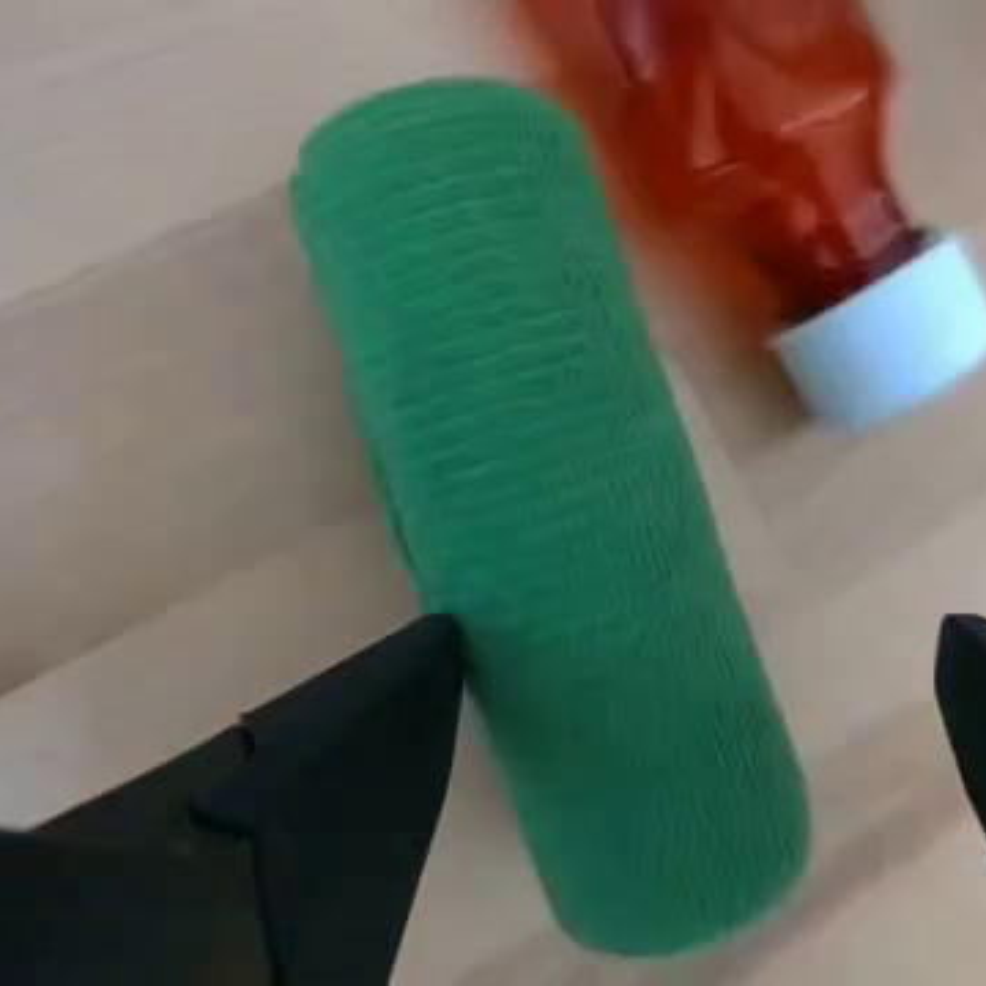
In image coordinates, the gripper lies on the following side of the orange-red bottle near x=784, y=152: left.
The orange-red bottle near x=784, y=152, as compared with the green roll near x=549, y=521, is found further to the right in the image.
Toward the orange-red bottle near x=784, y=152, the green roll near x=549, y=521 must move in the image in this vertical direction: up.
